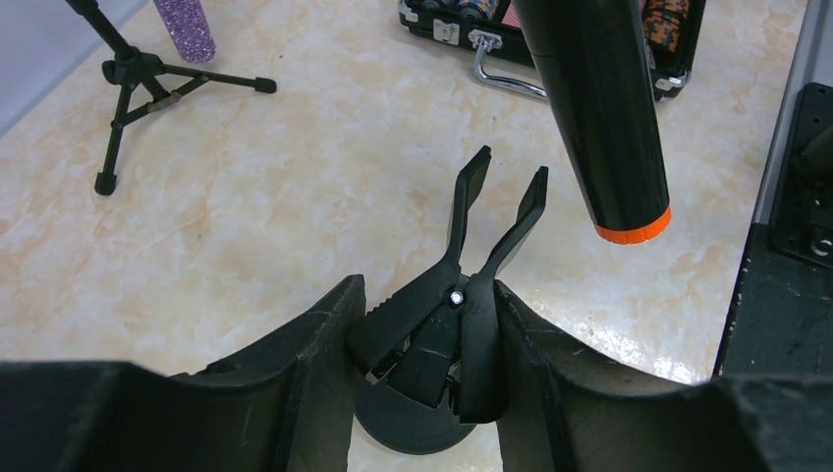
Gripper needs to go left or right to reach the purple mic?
left

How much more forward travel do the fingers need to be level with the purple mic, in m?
0.337

